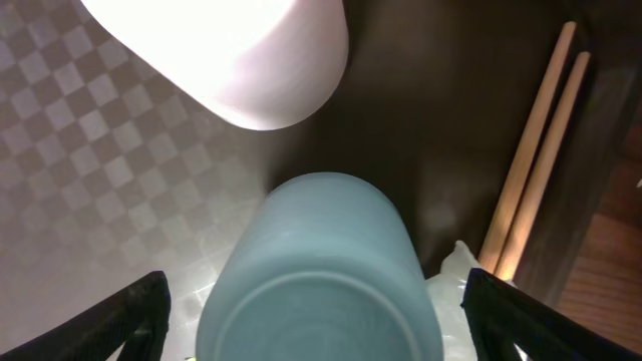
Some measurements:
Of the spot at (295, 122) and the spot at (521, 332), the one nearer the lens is the spot at (521, 332).
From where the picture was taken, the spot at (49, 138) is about 16 centimetres away.
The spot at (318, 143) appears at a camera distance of 15 centimetres.
